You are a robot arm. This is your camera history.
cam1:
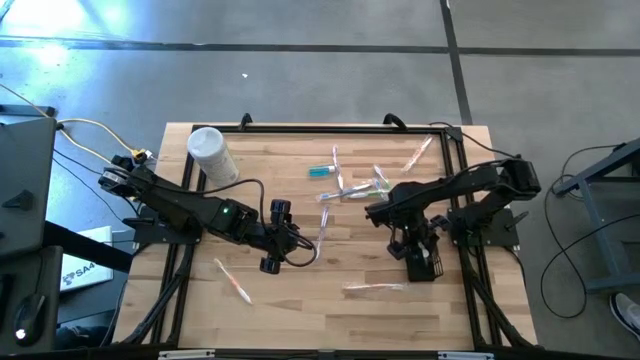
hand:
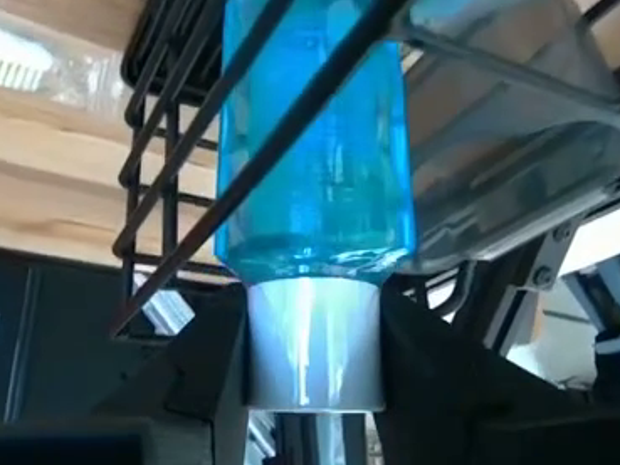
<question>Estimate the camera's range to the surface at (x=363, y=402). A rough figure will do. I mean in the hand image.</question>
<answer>8 cm.</answer>
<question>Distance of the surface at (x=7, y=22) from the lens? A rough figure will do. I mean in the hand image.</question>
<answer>16 cm.</answer>
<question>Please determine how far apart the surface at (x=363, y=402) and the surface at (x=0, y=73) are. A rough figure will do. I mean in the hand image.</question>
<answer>17 cm.</answer>
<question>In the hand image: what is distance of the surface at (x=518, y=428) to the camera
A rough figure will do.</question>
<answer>5 cm.</answer>
